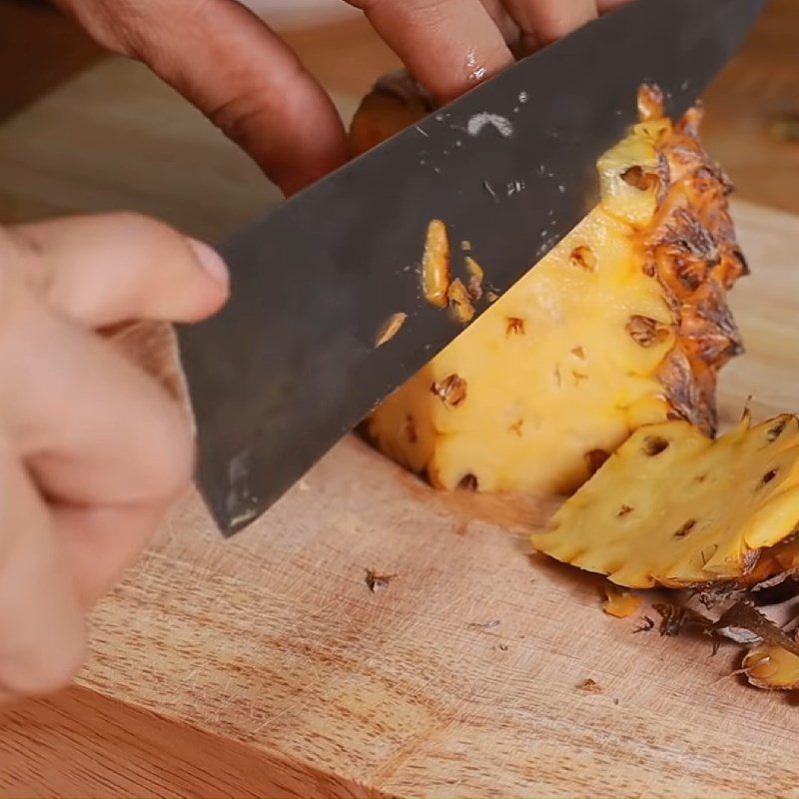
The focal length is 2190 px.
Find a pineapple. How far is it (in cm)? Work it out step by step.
Position in the image: (575, 321)
Opposite edges: (431, 482), (713, 165)
Apparent size = √((713 − 431)² + (482 − 165)²) = 424 px
Real size ≈ 9.8 cm
Depth = focal length × real size / apparent size = 2190 × 9.8 / 424 = 50.6 cm
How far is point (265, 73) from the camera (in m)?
0.541
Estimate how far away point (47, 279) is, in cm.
34.8
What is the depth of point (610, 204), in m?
0.497
